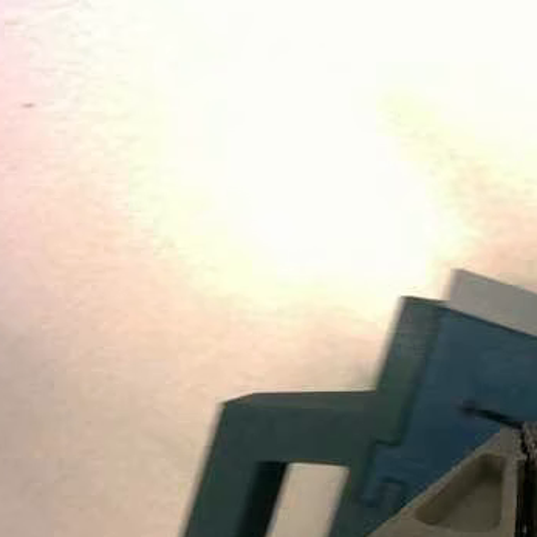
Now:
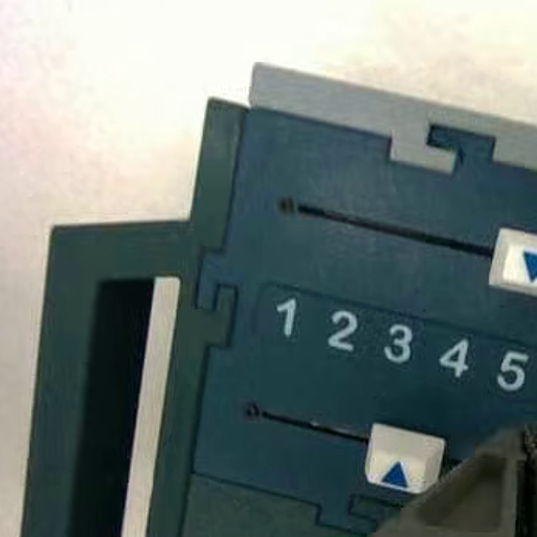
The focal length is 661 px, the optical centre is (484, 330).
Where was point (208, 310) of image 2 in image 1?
[370, 504]
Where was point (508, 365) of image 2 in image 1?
out of view
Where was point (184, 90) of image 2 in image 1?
[322, 243]
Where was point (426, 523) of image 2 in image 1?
on the gripper
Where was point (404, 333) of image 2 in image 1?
out of view
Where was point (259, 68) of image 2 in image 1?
[459, 274]
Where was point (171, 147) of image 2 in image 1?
[300, 295]
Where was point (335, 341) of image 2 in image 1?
out of view
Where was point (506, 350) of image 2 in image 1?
out of view
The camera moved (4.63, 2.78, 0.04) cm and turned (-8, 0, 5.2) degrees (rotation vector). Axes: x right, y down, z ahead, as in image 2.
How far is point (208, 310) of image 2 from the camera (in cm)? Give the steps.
In image 1: (370, 504)
Lens distortion: small
Without the rotation = (370, 504) rotated by (8, 0, -5.2) degrees = (385, 418)
Disparity in x = 385 − 208 = 177 px
Pixels from centre = 385 − 484 = -99 px
Depth = (focal length × move right − pixels from centre × move ahead) ÷ disparity = (661 × 4.63 − (-99) × 0.04) ÷ 177 = (3060.43 − (-3.96)) ÷ 177 = 3064.39 ÷ 177 = 17.3 cm
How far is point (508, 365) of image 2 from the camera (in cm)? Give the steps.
In image 1: out of view, so can't triangulate
Depth by eye ≈ 16.7 cm
